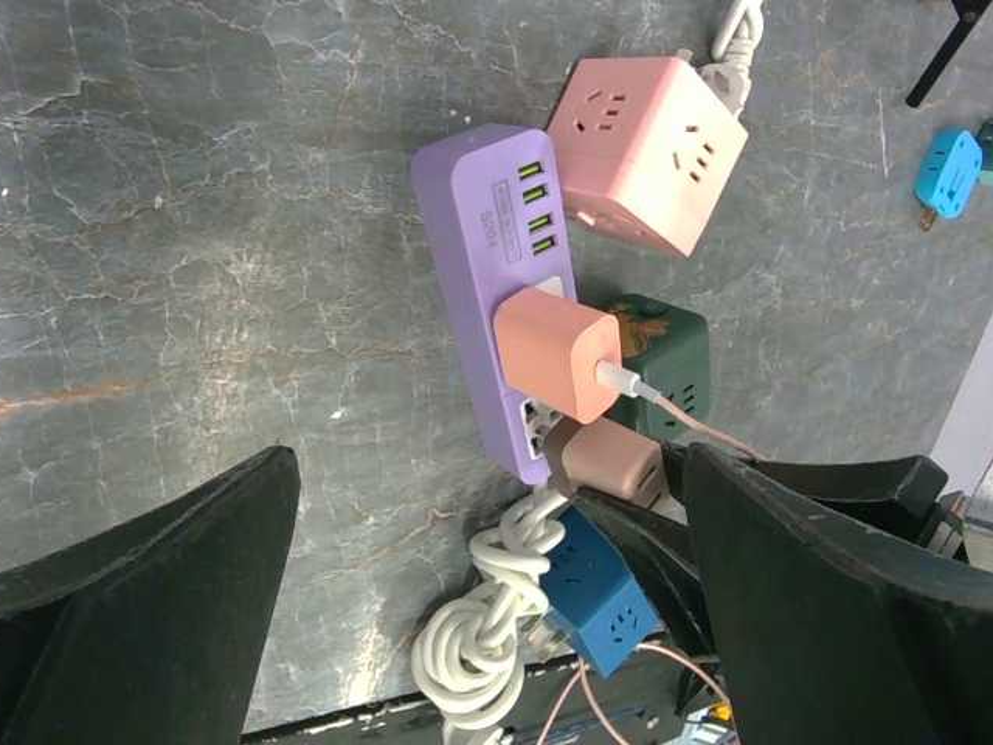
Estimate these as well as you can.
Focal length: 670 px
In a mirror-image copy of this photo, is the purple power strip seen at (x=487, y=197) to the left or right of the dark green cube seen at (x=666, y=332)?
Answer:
Right.
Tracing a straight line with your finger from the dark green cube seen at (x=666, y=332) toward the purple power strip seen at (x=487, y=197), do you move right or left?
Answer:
Left.
